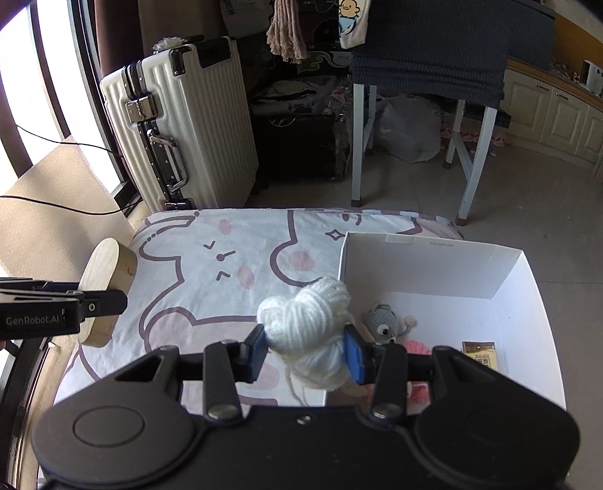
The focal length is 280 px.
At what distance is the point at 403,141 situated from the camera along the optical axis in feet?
3.008

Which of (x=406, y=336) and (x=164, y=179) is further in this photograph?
(x=164, y=179)

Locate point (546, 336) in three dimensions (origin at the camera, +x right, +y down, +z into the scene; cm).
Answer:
(27.7, 8.6, 23.5)

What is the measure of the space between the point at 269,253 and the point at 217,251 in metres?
0.096

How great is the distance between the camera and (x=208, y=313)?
388 mm

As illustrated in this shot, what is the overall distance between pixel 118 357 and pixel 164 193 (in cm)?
39.9

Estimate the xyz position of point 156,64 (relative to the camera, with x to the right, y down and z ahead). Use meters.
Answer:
(-0.273, -0.353, 0.352)

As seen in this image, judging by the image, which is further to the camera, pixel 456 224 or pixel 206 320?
pixel 456 224

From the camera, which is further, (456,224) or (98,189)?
(456,224)

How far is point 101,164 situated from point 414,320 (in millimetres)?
788

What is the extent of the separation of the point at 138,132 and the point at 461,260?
0.631 m

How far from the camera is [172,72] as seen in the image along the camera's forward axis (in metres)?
0.370

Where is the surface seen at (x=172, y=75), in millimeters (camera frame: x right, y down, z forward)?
(-242, -331, 374)

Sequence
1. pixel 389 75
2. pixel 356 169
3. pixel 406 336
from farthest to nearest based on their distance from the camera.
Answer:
1. pixel 356 169
2. pixel 389 75
3. pixel 406 336

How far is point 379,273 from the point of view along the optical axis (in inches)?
15.09

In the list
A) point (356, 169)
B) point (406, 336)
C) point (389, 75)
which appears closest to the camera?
point (406, 336)

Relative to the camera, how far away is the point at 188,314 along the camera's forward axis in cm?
38.2

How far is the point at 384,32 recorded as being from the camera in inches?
16.54

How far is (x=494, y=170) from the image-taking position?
3.035 ft

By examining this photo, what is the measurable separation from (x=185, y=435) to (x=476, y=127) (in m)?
1.277

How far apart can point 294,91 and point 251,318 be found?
814 millimetres

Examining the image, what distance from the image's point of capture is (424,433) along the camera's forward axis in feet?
0.152

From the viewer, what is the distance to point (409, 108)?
2.887 feet
